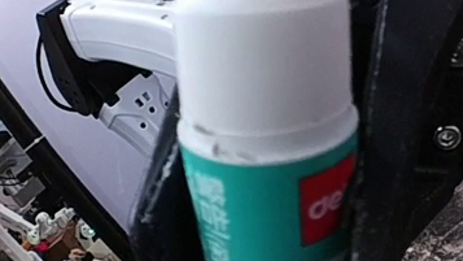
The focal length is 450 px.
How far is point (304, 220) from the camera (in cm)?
5.1
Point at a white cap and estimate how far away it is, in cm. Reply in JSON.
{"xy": [261, 11], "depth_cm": 4.4}
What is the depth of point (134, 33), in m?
0.309
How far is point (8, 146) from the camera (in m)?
0.745
